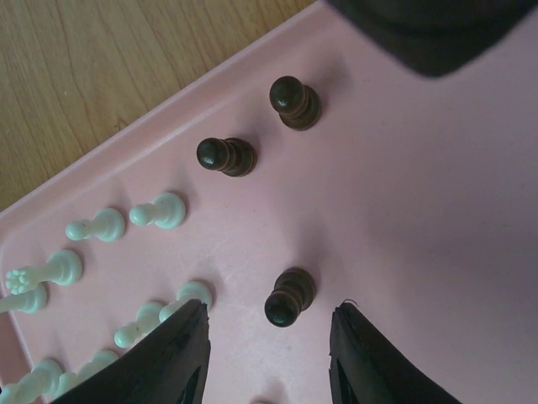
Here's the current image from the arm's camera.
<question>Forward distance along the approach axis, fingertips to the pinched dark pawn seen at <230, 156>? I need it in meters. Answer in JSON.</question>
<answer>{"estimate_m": 0.039}</answer>
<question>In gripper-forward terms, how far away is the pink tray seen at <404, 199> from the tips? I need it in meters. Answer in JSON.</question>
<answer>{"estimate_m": 0.035}</answer>
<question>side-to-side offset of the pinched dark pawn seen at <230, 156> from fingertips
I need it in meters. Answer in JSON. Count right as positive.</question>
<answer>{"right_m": -0.015}</answer>
